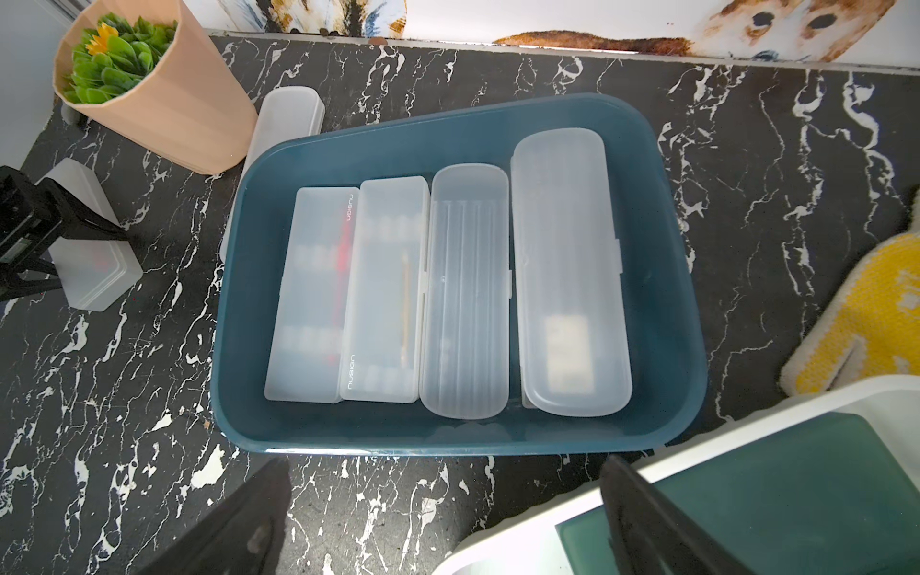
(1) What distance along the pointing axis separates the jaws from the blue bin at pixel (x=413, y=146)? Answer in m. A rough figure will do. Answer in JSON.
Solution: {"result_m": 0.26}
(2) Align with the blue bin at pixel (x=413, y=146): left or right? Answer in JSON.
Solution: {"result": "left"}
